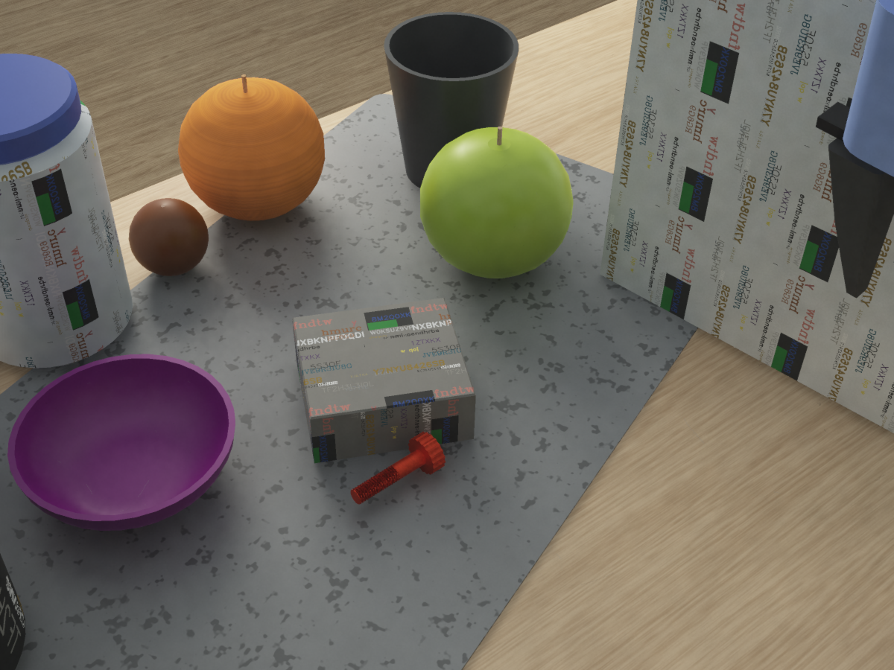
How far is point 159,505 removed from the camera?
0.508 m

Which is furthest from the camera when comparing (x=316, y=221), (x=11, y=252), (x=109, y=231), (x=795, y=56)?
(x=316, y=221)

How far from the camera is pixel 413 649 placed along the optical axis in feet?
1.615

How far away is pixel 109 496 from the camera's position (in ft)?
1.780

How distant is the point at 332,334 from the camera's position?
58.2 centimetres

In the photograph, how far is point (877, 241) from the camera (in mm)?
478

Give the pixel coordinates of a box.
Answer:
[382, 379]

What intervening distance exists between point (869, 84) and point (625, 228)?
0.226 m

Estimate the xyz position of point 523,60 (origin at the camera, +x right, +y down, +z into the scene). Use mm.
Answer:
(54, -194, 837)

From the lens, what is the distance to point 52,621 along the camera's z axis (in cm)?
49.9

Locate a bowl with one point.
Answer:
(122, 441)

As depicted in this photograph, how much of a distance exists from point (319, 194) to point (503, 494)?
252mm

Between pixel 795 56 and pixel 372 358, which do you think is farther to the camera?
pixel 372 358

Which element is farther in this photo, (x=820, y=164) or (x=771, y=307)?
(x=771, y=307)

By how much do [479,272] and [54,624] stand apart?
0.278 m

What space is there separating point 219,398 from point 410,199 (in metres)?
0.211

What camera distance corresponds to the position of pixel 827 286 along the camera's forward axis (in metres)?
0.563

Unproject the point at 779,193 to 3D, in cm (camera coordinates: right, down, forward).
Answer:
(15.5, -6.6, 55.4)

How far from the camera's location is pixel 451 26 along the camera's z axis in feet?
2.326
